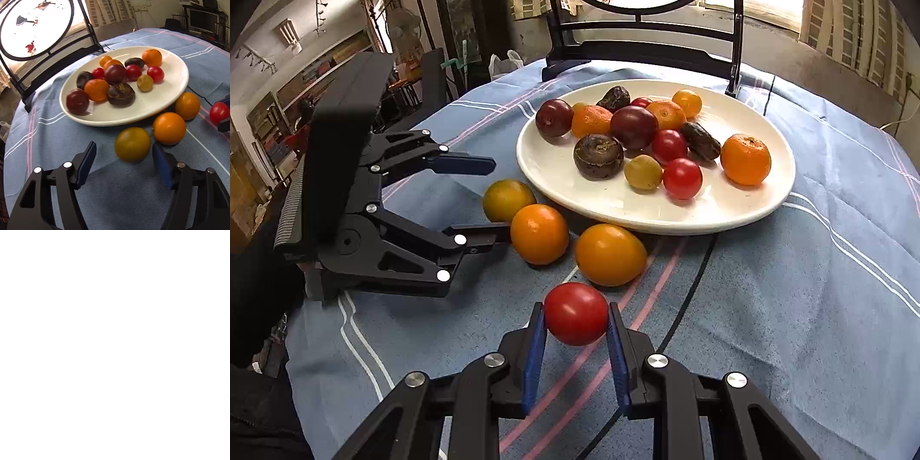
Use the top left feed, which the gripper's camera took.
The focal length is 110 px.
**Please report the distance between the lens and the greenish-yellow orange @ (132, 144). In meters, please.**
The greenish-yellow orange @ (132, 144) sits about 0.102 m away.

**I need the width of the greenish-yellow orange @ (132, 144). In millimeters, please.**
It measures about 37 mm.

